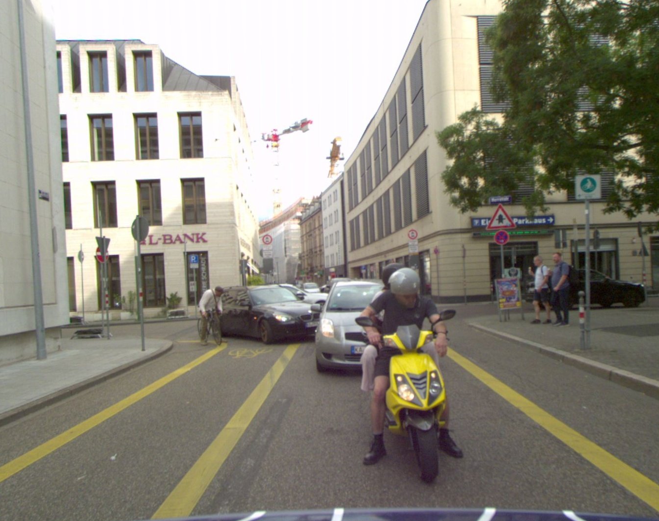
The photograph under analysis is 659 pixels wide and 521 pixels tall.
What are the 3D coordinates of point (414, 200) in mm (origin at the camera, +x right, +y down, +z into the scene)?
(6231, -4283, 32713)

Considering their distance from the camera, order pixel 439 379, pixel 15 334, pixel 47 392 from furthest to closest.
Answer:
pixel 15 334
pixel 47 392
pixel 439 379

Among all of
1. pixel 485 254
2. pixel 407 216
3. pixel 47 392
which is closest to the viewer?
pixel 47 392

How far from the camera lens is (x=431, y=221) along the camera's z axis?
91.8 feet

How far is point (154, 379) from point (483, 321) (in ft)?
35.1

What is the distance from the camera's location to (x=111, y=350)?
11.7 metres

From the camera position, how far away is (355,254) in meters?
59.8

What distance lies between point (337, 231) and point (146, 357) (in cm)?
6094

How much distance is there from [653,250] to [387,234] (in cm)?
2160

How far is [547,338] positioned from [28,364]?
11436mm

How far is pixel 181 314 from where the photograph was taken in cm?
2282

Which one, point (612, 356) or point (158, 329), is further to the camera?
point (158, 329)

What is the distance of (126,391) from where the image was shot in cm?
749

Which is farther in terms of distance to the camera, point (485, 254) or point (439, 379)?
point (485, 254)

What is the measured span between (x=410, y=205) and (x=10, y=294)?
28.2 metres

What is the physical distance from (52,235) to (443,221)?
66.9 ft

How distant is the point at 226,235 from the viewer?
2509cm

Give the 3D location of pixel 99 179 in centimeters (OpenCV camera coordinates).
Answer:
(-1241, -432, 2488)

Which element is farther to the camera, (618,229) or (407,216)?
(407,216)

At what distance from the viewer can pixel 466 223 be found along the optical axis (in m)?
25.7

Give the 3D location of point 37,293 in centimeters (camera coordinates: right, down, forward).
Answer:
(-617, 72, 960)

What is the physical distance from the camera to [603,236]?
26.2m

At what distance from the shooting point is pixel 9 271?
915 cm
